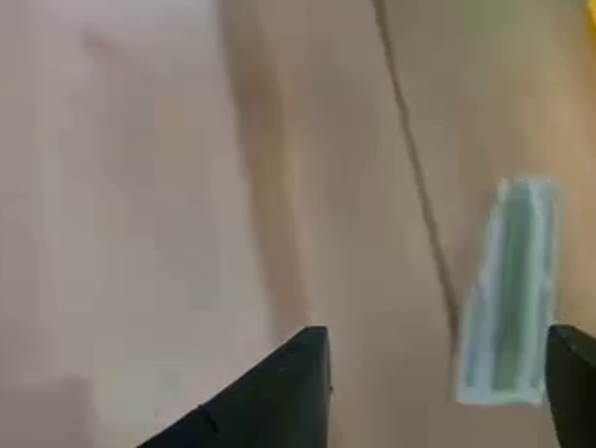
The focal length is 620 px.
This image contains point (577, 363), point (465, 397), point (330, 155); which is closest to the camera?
point (577, 363)

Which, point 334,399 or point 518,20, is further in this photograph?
point 518,20

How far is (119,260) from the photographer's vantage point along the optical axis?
0.530 feet

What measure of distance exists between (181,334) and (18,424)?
0.041m

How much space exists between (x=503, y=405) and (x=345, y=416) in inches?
1.54

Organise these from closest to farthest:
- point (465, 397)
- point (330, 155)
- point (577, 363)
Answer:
point (577, 363), point (465, 397), point (330, 155)

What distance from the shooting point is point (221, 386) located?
15.1cm

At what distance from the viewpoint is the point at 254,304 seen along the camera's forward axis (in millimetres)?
157

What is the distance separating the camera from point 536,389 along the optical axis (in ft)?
0.480

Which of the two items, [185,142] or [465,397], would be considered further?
[185,142]

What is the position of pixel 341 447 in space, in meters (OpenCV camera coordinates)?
(0.011, 0.053, 0.145)

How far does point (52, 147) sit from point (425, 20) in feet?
0.352

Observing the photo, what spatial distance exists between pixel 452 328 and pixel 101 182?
97mm

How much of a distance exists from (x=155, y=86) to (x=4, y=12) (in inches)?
1.82

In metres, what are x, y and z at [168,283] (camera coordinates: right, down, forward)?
(-0.031, 0.015, 0.159)

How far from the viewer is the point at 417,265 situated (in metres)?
0.158

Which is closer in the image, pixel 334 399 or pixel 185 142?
pixel 334 399

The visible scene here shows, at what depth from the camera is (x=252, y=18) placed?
181mm

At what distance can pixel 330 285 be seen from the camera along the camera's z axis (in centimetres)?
15.7

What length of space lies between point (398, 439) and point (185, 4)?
0.131m

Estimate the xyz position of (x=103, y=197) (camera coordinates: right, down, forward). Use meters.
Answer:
(-0.048, -0.006, 0.167)

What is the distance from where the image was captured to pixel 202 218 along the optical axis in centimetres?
16.4

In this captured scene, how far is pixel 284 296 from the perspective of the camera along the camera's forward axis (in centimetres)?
15.7
